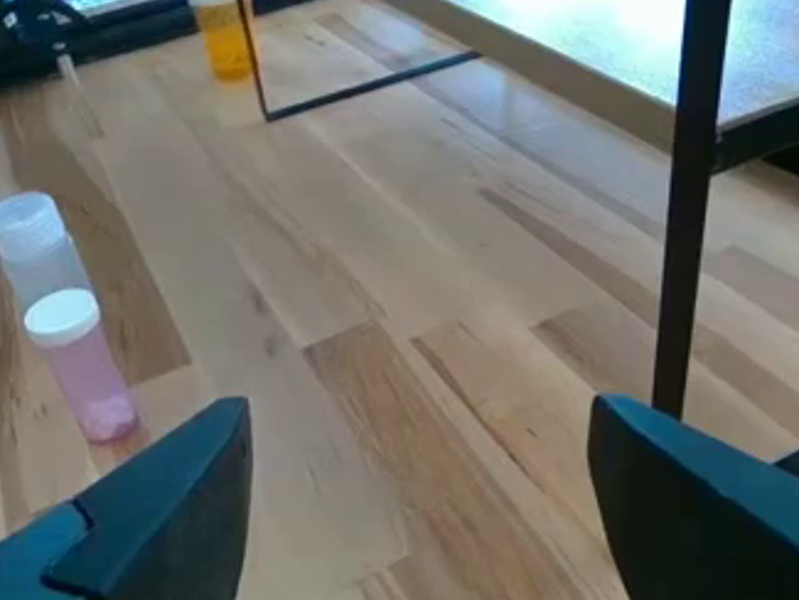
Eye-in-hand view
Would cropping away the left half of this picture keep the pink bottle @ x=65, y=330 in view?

no

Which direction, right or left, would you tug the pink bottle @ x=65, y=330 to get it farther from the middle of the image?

left

